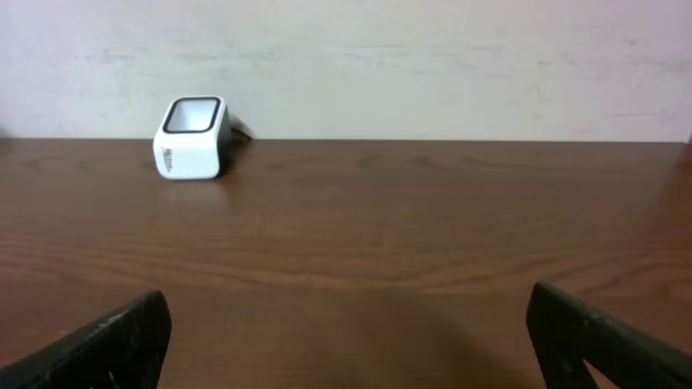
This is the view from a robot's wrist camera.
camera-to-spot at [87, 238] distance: 15.4 inches
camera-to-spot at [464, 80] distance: 22.1 inches
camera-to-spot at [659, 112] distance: 22.7 inches
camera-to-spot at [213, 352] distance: 10.5 inches
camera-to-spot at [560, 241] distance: 14.6 inches
